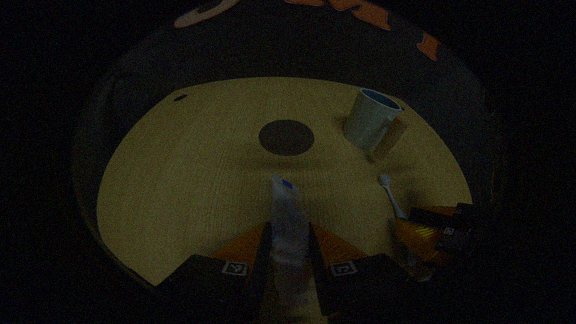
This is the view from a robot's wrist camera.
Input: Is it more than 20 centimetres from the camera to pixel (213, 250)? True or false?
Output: False.
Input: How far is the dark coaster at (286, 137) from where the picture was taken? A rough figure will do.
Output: Approximately 21 centimetres.
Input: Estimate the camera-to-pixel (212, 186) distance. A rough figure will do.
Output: Approximately 16 centimetres.
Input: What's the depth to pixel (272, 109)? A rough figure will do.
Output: Approximately 27 centimetres.
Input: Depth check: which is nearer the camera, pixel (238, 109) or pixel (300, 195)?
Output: Pixel (300, 195).
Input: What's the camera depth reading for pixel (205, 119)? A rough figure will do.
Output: Approximately 24 centimetres.
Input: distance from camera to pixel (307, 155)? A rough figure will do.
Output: Approximately 20 centimetres.
